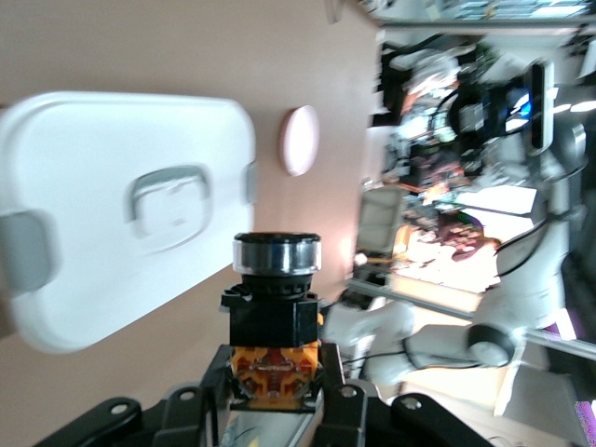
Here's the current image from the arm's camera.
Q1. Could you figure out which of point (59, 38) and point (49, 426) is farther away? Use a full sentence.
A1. Ranking point (59, 38) and point (49, 426) by depth, the farther comes out as point (49, 426).

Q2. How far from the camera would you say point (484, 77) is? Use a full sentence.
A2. The distance from the camera to point (484, 77) comes out to 18.0 inches.

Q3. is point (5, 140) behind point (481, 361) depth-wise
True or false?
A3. false

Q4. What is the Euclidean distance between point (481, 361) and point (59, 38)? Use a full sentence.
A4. The segment joining point (481, 361) and point (59, 38) has a length of 38.9 inches.

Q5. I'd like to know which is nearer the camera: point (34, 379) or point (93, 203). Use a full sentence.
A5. Between point (34, 379) and point (93, 203), the one that comes first in depth is point (93, 203).

